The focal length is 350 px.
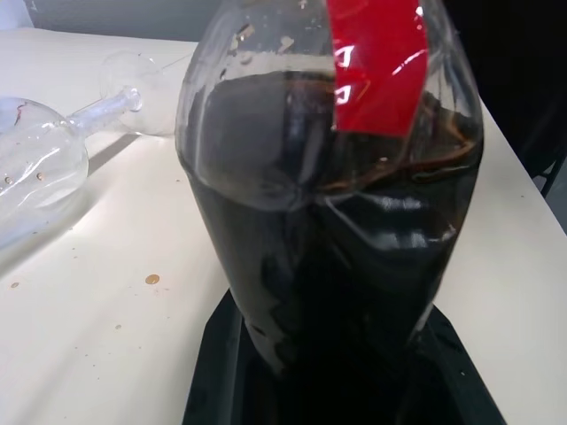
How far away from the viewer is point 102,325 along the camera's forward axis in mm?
146

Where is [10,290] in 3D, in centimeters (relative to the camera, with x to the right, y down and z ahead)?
(-12.6, 3.5, 15.8)

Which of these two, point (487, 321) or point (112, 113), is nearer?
point (487, 321)

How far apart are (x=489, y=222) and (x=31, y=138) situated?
0.821 ft

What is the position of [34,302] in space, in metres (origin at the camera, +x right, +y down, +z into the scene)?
(-0.112, 0.039, 0.154)

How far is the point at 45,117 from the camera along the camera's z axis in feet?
0.584

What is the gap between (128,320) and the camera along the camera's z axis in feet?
0.485

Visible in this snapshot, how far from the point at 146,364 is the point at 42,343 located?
0.045 m

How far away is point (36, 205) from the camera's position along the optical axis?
0.169m

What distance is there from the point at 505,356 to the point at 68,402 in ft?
0.537

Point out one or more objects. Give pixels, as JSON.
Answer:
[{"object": "dark drink", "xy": [328, 266]}]

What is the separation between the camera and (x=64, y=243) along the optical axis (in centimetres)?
18.4

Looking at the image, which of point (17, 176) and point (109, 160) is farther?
point (109, 160)

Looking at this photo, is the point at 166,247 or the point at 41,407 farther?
the point at 166,247

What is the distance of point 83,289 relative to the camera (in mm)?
160

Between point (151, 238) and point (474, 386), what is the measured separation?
166 millimetres

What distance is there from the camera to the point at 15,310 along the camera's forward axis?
150 millimetres

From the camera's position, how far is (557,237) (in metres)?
0.194
